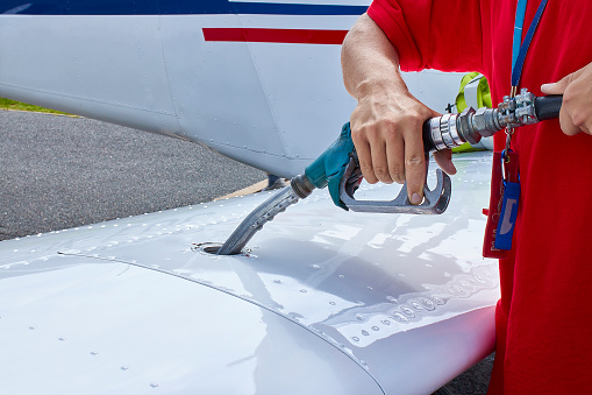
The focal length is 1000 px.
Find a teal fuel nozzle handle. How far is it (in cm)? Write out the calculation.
Location: (350, 180)
Edges: (306, 168), (447, 204)
Size in pixels = √((447 − 306)² + (204 − 168)²) = 146 px
Real size ≈ 20.0 cm
Distance from the camera = focal length × real size / size in pixels = 1000 × 20.0 / 146 = 137.0 cm
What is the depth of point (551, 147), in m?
1.220
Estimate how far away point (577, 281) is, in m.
1.209
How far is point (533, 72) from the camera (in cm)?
125.1
